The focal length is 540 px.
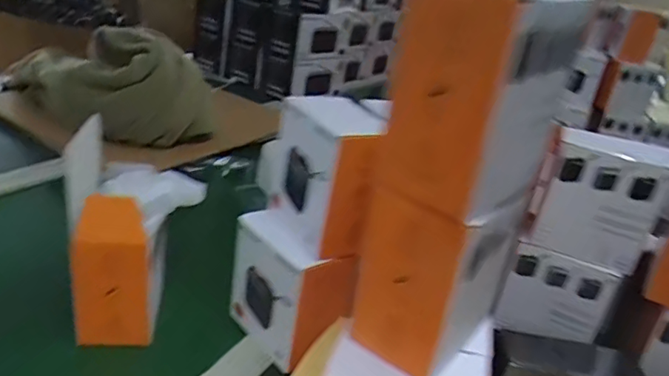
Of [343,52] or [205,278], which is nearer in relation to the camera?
[205,278]

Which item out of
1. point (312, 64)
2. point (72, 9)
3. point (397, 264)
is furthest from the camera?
point (72, 9)

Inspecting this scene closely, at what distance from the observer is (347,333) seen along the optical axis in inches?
13.87

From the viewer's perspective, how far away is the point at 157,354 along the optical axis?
0.757m

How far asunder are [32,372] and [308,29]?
81.5 cm

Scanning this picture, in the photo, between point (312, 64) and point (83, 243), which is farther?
point (312, 64)

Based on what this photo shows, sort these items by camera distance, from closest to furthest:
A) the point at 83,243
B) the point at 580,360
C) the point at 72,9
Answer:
the point at 83,243
the point at 580,360
the point at 72,9

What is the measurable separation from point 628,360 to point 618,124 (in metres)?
0.948

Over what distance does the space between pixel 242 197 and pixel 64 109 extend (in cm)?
29.7

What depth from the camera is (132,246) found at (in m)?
0.448

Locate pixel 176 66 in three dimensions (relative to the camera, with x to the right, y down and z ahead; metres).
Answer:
(-0.246, -0.188, 0.844)

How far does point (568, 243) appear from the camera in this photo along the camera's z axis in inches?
21.08

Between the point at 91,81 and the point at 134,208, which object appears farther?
the point at 91,81

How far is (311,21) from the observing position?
1.164 metres

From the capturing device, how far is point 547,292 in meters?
0.558

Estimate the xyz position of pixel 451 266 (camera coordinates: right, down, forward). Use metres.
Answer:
(0.064, 0.043, 0.297)

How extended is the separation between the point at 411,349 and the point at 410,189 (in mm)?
105

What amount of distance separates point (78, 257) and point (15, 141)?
484 millimetres

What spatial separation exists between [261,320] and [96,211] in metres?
0.174

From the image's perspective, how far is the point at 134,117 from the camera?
0.815 meters

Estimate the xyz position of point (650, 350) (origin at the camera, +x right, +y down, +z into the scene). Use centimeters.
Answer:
(28.9, 14.9, 49.7)

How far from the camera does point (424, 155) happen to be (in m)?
0.283

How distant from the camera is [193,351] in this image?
2.520ft
